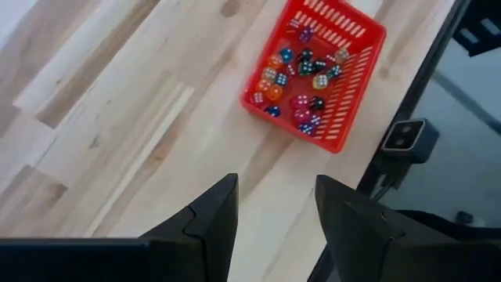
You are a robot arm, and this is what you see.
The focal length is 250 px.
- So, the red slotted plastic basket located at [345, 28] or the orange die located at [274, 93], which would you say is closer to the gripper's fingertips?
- The orange die
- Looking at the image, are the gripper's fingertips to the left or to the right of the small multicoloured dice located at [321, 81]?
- Left
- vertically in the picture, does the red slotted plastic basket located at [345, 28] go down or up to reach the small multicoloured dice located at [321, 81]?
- Down
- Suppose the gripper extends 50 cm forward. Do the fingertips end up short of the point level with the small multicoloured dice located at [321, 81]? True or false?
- False
